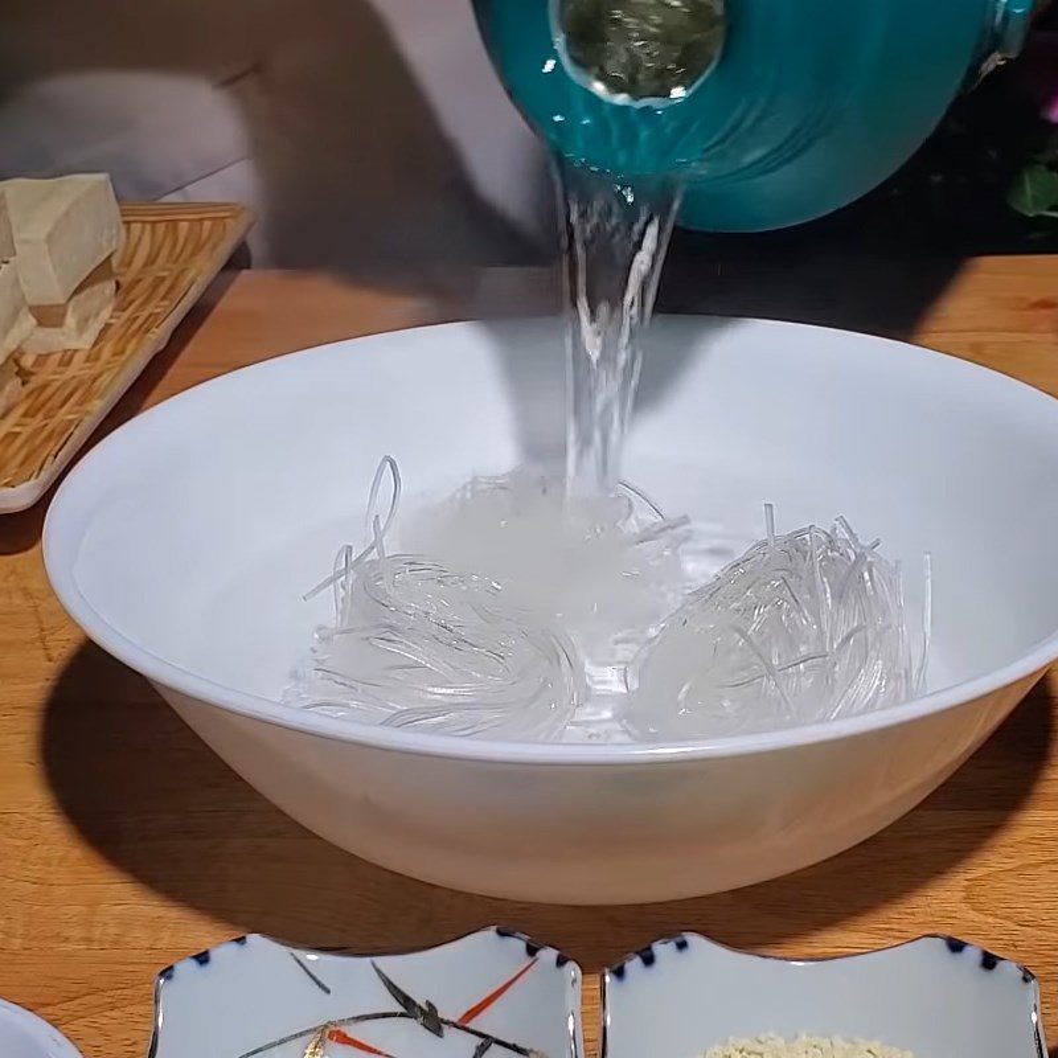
Q: Give me the depth of the white tofu block at (74,316). Tell me briefly.
A: Somewhere near 0.687 metres.
